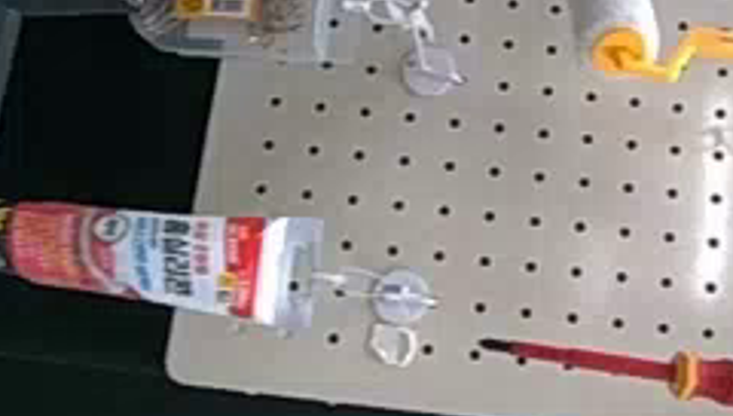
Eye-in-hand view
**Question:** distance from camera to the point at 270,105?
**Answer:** The distance from the camera to the point at 270,105 is 44.7 cm.

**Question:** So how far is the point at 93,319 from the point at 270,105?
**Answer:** As the crow flies, the point at 93,319 to the point at 270,105 is 18.6 cm.

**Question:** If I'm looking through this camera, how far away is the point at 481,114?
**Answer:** From the viewpoint of this photo, the point at 481,114 is 43.2 cm away.

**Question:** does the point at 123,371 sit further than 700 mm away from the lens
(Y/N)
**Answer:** N.

